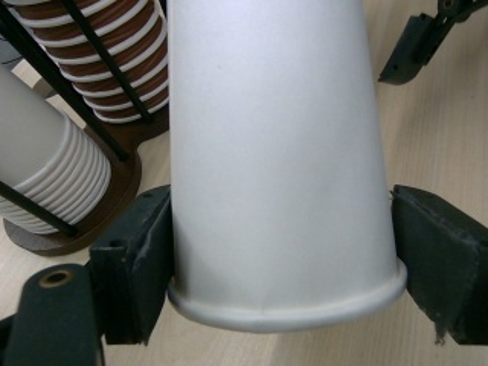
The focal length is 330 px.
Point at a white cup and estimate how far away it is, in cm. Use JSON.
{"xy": [290, 266], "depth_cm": 6.9}
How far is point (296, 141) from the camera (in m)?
0.07
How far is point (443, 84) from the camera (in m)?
0.24
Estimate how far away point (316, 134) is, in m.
0.07
